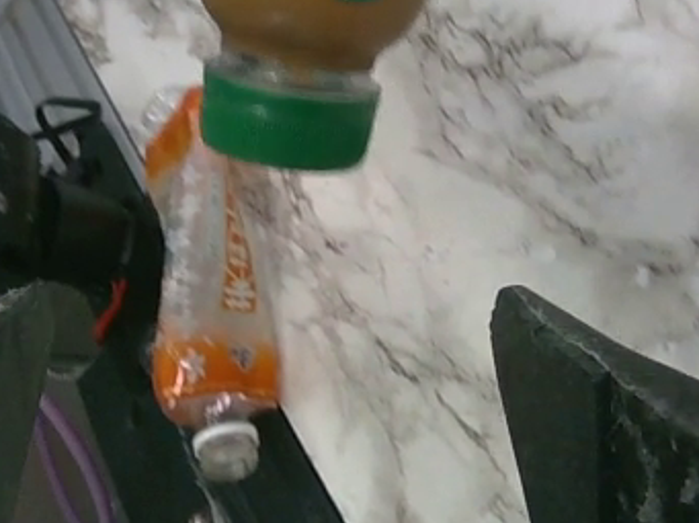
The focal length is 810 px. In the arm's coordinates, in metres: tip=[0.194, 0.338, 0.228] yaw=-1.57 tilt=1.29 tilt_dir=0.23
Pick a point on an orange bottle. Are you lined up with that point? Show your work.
Orange bottle: pixel (218, 349)
Spot straight below the gripper: (633, 393)
Error right in the image ~ -0.176 m
Error up in the image ~ 0.031 m
Image right, in the arm's axes = (cos(yaw), sin(yaw)) = (cos(-1.57), sin(-1.57)) = (0.001, -1.000)
Image up, in the arm's axes = (-sin(yaw), cos(yaw)) = (1.000, 0.001)
Move = error right * image right + error up * image up = -0.176 * (0.001, -1.000) + 0.031 * (1.000, 0.001) = (0.031, 0.176) m
New position = tip + move = (0.194, 0.338) + (0.031, 0.176) = (0.225, 0.514) m
Length of the move = sqrt(0.031**2 + 0.176**2) = 0.179 m
Lined up (within 0.02 m)? 0.179 >= 0.02, so no
